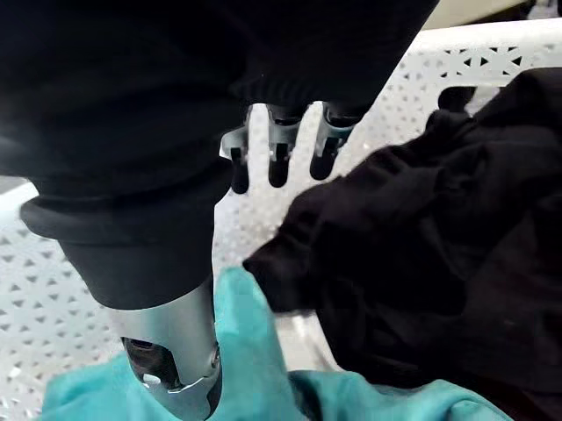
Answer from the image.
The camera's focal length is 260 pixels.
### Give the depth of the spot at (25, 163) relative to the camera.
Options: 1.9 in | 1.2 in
1.9 in

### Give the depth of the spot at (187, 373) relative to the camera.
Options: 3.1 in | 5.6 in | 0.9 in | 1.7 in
3.1 in

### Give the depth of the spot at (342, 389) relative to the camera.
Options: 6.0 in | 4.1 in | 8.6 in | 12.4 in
6.0 in

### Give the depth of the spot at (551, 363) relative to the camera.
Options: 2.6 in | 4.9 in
4.9 in

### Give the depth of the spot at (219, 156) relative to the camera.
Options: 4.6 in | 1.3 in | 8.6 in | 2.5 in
2.5 in

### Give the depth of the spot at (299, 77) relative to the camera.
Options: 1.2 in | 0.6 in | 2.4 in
2.4 in

